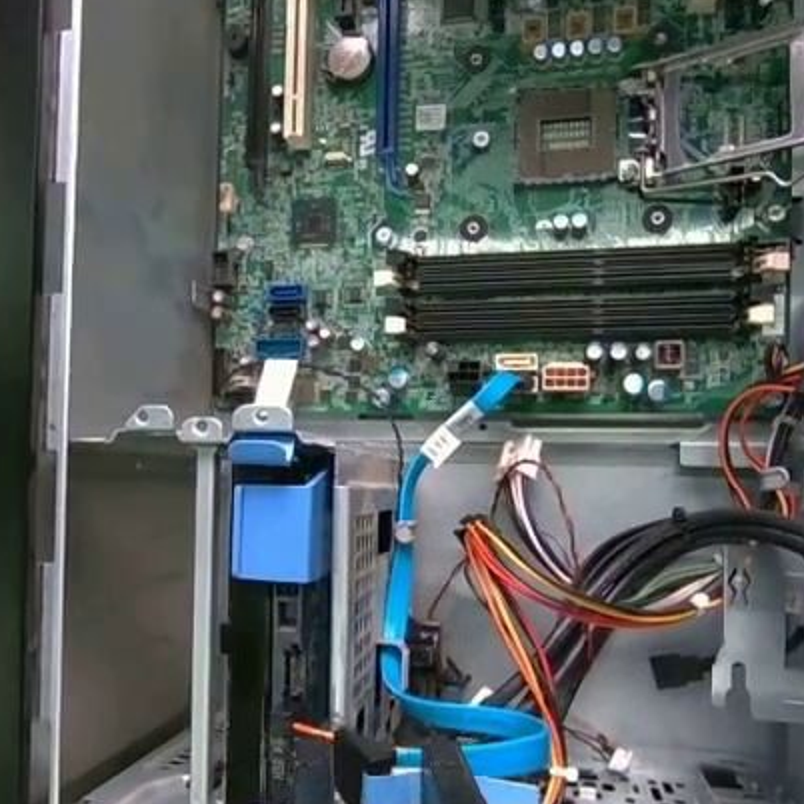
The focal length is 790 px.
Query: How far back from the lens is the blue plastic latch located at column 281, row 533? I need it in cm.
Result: Estimated at 22.1 cm.
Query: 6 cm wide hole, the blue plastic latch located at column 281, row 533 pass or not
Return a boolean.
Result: True
